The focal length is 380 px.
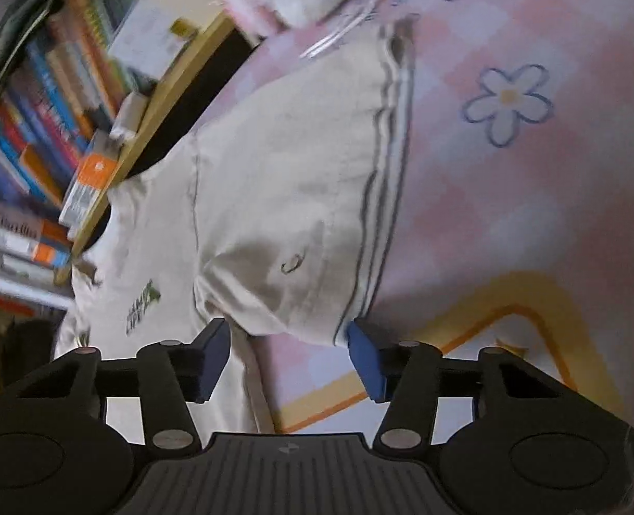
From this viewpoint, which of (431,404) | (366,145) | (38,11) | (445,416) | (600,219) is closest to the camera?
(431,404)

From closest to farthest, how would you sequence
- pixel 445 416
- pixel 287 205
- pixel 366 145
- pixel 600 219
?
pixel 600 219 → pixel 445 416 → pixel 366 145 → pixel 287 205

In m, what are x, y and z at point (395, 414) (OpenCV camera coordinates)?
(0.015, 0.029, 0.068)

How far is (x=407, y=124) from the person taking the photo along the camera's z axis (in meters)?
0.190

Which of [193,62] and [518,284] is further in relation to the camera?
[193,62]

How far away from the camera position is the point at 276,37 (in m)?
0.309

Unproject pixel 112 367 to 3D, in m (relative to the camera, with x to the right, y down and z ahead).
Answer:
(-0.049, 0.028, 0.082)

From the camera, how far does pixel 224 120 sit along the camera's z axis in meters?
0.336

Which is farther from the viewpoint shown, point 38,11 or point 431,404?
point 38,11

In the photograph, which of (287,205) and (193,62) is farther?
(193,62)

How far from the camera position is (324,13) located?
0.247 m

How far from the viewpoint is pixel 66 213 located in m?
0.483

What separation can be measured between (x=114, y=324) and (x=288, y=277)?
0.309m

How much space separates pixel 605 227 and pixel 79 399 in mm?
164

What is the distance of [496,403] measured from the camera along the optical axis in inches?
2.63

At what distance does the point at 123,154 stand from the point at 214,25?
20.8 cm

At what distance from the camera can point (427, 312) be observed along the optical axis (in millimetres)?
160

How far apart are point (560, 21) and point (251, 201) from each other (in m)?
0.225

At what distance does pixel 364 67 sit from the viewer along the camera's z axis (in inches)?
8.70

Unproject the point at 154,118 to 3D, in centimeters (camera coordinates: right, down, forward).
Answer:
(-18.5, -15.8, 39.7)

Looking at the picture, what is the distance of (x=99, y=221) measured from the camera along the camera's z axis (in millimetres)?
538

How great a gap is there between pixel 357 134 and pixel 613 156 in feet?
0.457

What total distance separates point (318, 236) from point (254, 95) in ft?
0.552
